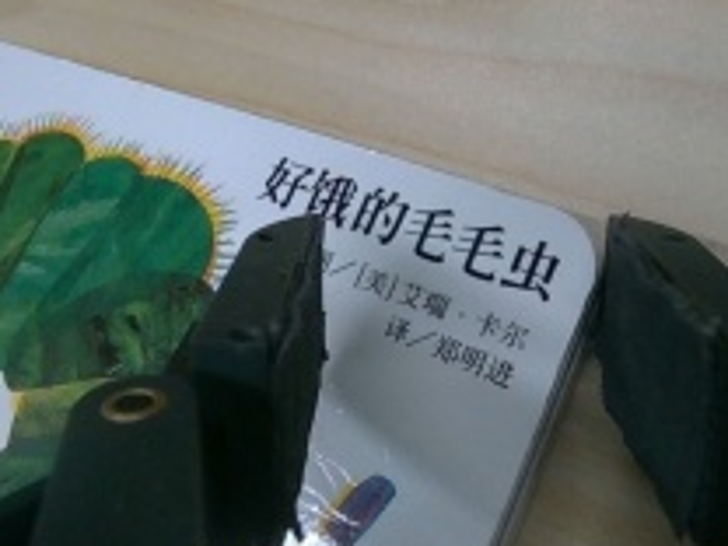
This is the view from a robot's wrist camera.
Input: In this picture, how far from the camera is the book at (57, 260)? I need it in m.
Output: 0.143
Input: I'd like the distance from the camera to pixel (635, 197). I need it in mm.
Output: 116
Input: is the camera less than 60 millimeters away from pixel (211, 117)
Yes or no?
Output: No.
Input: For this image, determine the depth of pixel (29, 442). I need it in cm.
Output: 13.0
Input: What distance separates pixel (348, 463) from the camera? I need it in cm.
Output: 11.0
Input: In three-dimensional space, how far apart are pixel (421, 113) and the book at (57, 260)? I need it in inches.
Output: 2.8
